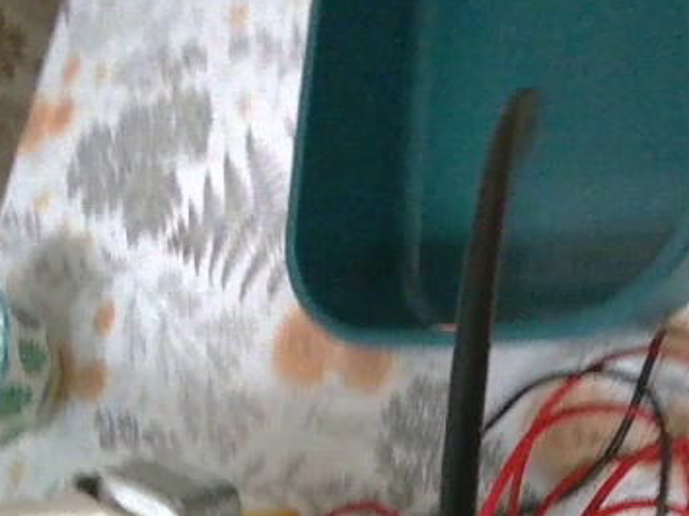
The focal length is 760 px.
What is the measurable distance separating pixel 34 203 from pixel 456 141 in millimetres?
373

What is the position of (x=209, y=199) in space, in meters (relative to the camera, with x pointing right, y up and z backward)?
(-0.077, 0.034, -0.455)

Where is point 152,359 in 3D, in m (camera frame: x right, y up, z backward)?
(-0.109, -0.058, -0.452)

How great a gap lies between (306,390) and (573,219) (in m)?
0.15

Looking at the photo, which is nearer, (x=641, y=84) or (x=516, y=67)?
(x=641, y=84)

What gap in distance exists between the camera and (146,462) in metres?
0.26

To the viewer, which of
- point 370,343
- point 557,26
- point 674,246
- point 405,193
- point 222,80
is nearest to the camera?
point 674,246

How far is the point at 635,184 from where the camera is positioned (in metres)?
0.28

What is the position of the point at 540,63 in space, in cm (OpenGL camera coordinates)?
(8.4, 8.4, -32.2)

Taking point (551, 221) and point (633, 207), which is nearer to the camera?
point (633, 207)

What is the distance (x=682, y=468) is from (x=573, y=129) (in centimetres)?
13.9

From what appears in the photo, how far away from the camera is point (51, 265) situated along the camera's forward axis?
0.55m

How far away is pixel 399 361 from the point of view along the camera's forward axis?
1.103 feet

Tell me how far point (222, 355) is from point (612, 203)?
0.22 metres

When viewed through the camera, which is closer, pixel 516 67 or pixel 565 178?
pixel 565 178

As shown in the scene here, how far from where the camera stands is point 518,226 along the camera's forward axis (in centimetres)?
31.0

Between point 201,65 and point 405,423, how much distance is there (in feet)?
0.93

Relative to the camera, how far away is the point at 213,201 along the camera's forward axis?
1.482 ft

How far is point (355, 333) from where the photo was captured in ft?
0.89

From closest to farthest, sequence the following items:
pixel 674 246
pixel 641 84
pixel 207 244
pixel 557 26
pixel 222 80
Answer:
pixel 674 246 < pixel 641 84 < pixel 557 26 < pixel 207 244 < pixel 222 80

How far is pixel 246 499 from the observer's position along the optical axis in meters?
0.38

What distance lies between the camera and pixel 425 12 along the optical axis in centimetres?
37.0

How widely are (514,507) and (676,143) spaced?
5.89 inches
